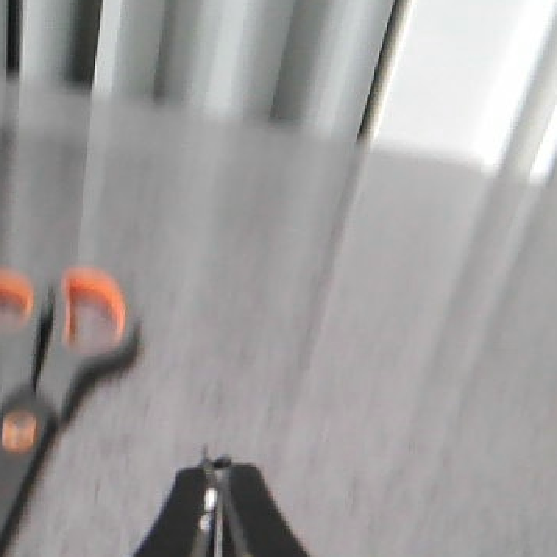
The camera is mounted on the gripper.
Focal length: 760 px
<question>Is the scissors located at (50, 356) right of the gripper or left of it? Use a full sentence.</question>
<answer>In the photo, the scissors located at (50, 356) is found to the left of the gripper.</answer>
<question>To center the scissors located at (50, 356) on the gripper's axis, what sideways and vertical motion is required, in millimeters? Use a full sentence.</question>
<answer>The sideways and vertical offset from the gripper's axis to the scissors located at (50, 356) is 63mm to the left and 44mm down.</answer>
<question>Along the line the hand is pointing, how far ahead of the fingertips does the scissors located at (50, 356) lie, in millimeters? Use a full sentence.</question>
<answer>Along the tool axis, the scissors located at (50, 356) sits beyond the tool tip by 164mm.</answer>
